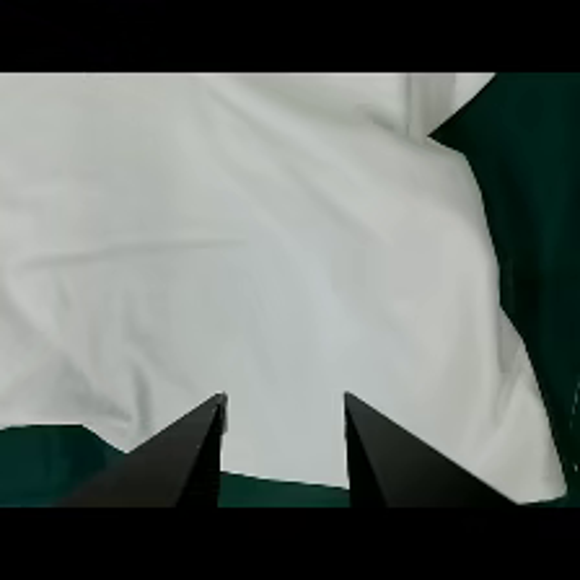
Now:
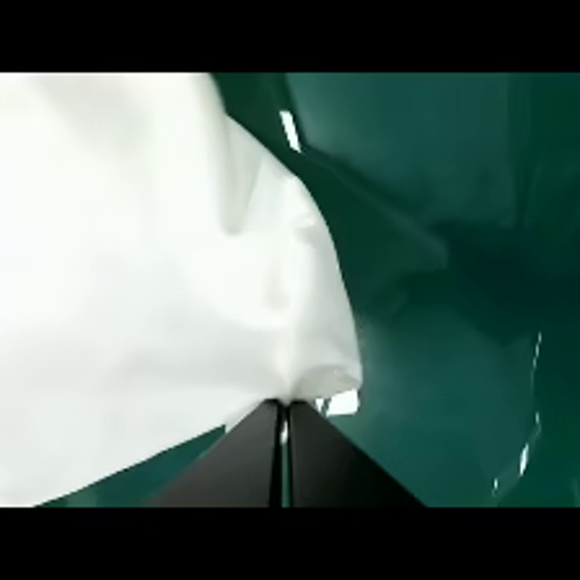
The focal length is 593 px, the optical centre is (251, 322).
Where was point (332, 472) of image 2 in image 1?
on the gripper
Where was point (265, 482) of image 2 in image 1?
on the gripper
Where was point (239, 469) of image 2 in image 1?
on the gripper
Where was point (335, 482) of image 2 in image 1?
on the gripper
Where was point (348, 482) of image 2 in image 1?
on the gripper
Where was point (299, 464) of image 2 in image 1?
on the gripper
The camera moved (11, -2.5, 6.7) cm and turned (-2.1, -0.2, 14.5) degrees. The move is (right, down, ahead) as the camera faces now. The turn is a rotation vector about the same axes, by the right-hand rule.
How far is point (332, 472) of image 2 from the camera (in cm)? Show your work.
Match in image 1: it moves with the camera, so can't triangulate
Estimated depth ~ 11.5 cm
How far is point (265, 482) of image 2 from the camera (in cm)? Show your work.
Match in image 1: it moves with the camera, so can't triangulate
Estimated depth ~ 12.4 cm
